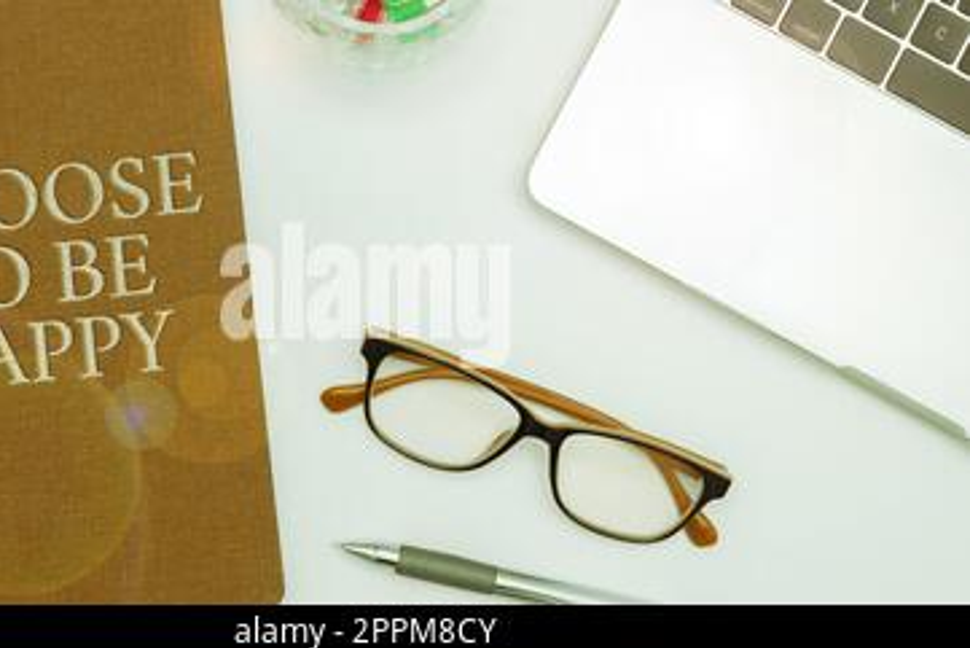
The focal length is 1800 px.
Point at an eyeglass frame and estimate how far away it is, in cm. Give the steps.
Position in the image: (536, 428)
Edge pixels: (369, 369), (718, 498)
Span in pixels = sqrt((718 - 369)^2 + (498 - 369)^2) = 372 px
Real span ≈ 12.9 cm
Distance = focal length * real span / span in pixels = 1800 * 12.9 / 372 = 62.4 cm
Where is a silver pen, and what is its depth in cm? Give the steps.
Position in the image: (482, 576)
Edge pixels: (342, 547), (640, 603)
Span in pixels = sqrt((640 - 342)^2 + (603 - 547)^2) = 303 px
Real span ≈ 10.5 cm
Distance = focal length * real span / span in pixels = 1800 * 10.5 / 303 = 62.4 cm
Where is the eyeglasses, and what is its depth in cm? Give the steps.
Position in the image: (501, 418)
Edge pixels: (329, 391), (716, 531)
Span in pixels = sqrt((716 - 329)^2 + (531 - 391)^2) = 412 px
Real span ≈ 14.6 cm
Distance = focal length * real span / span in pixels = 1800 * 14.6 / 412 = 63.8 cm
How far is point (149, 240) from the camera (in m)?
0.63
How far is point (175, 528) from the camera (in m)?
0.63
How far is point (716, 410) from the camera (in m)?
0.64
